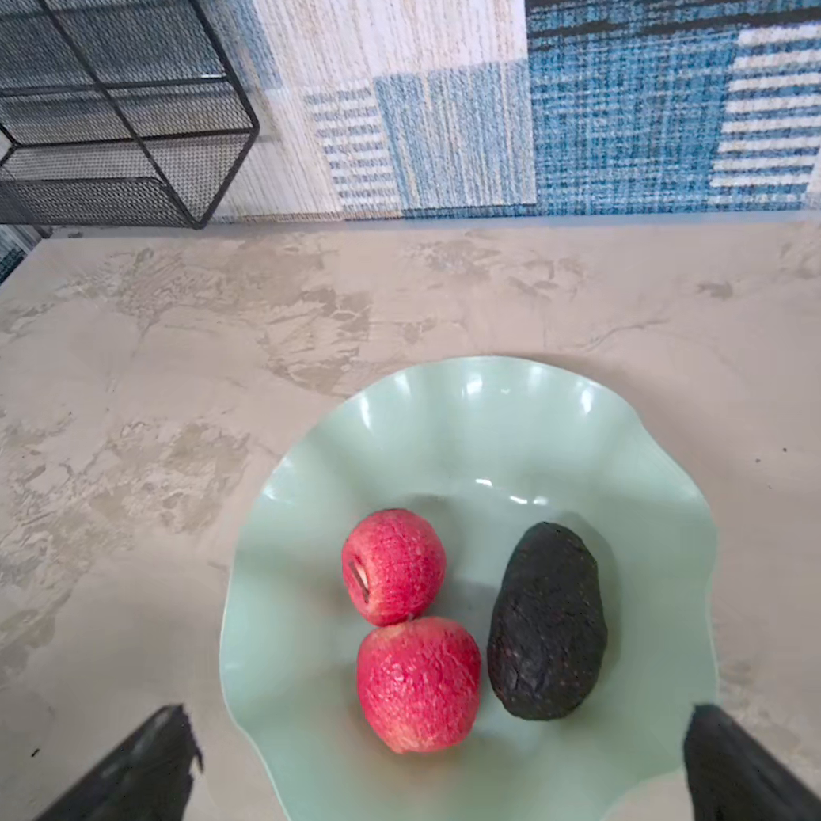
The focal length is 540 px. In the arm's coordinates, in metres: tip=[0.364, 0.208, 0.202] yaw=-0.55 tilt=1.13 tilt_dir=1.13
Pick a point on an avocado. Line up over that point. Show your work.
Avocado: pixel (545, 648)
Spot straight below the gripper: (518, 811)
Gap right in the picture ≈ 0.019 m
Gap up in the picture ≈ 0.054 m
Picture right, in the arm's axes = (cos(yaw), sin(yaw)) = (cos(-0.55), sin(-0.55)) = (0.853, -0.523)
Picture up, in the arm's axes = (-sin(yaw), cos(yaw)) = (0.523, 0.853)
Move = gap right * picture right + gap up * picture up = 0.019 * (0.853, -0.523) + 0.054 * (0.523, 0.853) = (0.044, 0.036) m
New position = tip + move = (0.364, 0.208) + (0.044, 0.036) = (0.408, 0.244) m
Distance to move = sqrt(0.044^2 + 0.036^2) = 0.057 m
Lined up before moving (within 0.02 m)? 0.057 >= 0.02, so no
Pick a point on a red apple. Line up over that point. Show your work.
Red apple: pixel (418, 660)
Spot straight below the gripper: (518, 811)
Gap right in the picture ≈ -0.036 m
Gap up in the picture ≈ 0.052 m
Picture right, in the arm's axes = (cos(yaw), sin(yaw)) = (cos(-0.55), sin(-0.55)) = (0.853, -0.523)
Picture up, in the arm's axes = (-sin(yaw), cos(yaw)) = (0.523, 0.853)
Move = gap right * picture right + gap up * picture up = -0.036 * (0.853, -0.523) + 0.052 * (0.523, 0.853) = (-0.004, 0.063) m
New position = tip + move = (0.364, 0.208) + (-0.004, 0.063) = (0.360, 0.271) m
Distance to move = sqrt((-0.004)^2 + 0.063^2) = 0.063 m
Lined up before moving (within 0.02 m)? 0.063 >= 0.02, so no
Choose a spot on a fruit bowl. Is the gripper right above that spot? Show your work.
Fruit bowl: pixel (492, 442)
Spot straight below the gripper: (518, 811)
Gap right in the picture ≈ 0.002 m
Gap up in the picture ≈ 0.169 m
Picture right, in the arm's axes = (cos(yaw), sin(yaw)) = (cos(-0.55), sin(-0.55)) = (0.853, -0.523)
Picture up, in the arm's axes = (-sin(yaw), cos(yaw)) = (0.523, 0.853)
Move = gap right * picture right + gap up * picture up = 0.002 * (0.853, -0.523) + 0.169 * (0.523, 0.853) = (0.090, 0.143) m
New position = tip + move = (0.364, 0.208) + (0.090, 0.143) = (0.454, 0.351) m
Distance to move = sqrt(0.090^2 + 0.143^2) = 0.169 m
Lined up (within 0.02 m)? 0.169 >= 0.02, so no
